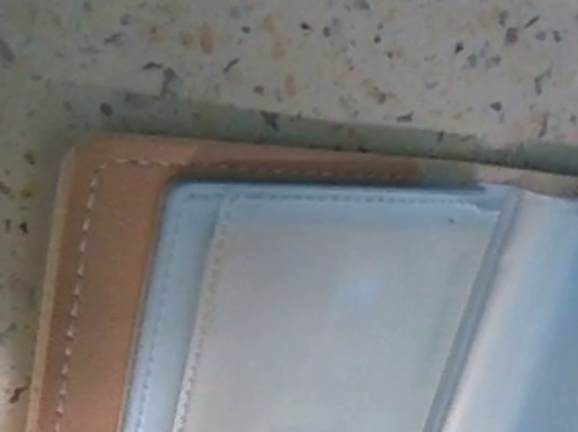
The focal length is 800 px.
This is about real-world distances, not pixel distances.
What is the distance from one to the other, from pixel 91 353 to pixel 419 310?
0.056m

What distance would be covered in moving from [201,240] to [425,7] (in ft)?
0.165

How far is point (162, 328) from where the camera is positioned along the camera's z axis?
11.0 centimetres

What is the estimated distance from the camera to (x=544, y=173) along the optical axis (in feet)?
0.509

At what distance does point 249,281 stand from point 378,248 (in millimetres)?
22

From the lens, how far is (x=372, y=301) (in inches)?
5.03

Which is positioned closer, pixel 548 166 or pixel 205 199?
pixel 205 199

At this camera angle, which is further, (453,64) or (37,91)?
(453,64)

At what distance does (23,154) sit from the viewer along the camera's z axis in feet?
0.318

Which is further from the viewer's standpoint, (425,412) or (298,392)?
(425,412)

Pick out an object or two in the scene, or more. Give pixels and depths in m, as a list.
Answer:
- card holder (353, 392): 0.133 m

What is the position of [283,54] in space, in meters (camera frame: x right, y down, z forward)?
(-0.001, -0.022, 0.113)

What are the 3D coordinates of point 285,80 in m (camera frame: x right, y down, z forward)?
(-0.001, -0.019, 0.115)

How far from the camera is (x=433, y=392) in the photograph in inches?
5.75

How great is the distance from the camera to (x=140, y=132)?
105 mm

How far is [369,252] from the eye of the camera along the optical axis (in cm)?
12.3

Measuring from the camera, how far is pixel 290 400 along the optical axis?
0.414 feet
